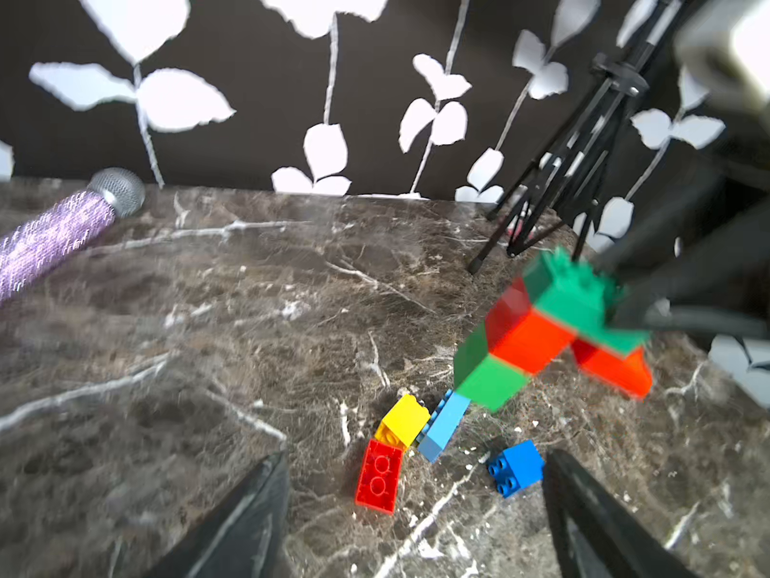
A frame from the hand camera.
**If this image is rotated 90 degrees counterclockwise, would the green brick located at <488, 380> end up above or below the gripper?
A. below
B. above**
B.

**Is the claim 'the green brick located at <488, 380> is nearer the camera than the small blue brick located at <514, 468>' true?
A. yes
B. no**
A.

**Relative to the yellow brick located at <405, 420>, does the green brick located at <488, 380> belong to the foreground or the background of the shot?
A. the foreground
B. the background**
A.

